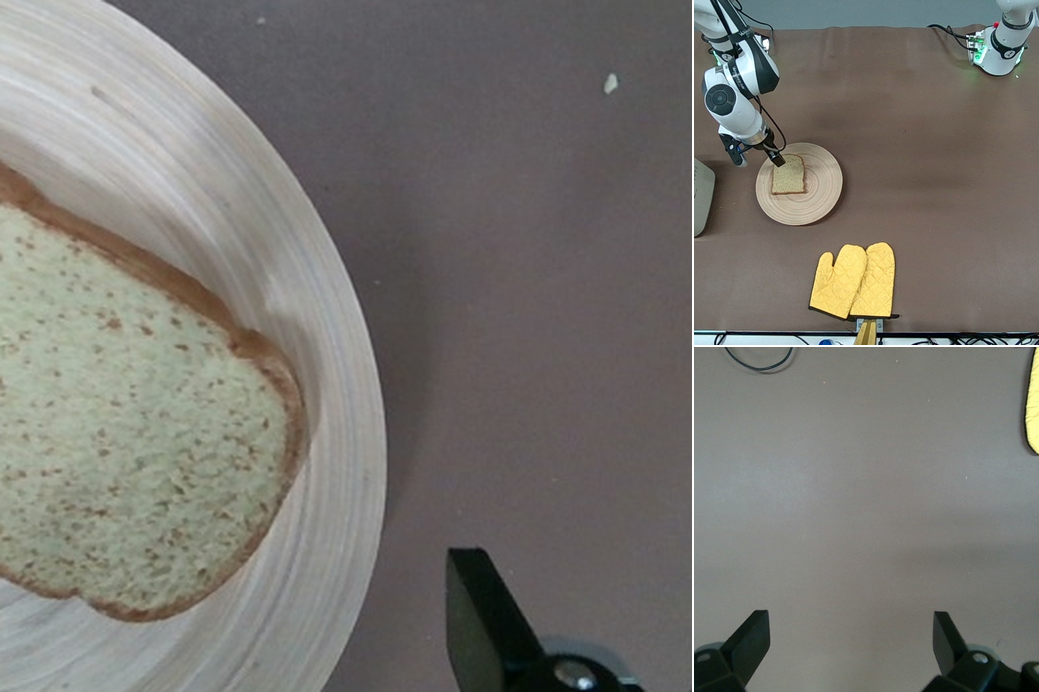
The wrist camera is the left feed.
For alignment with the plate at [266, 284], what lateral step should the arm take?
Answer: 1.0 cm right
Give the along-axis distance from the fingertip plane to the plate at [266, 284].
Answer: 5.7 cm
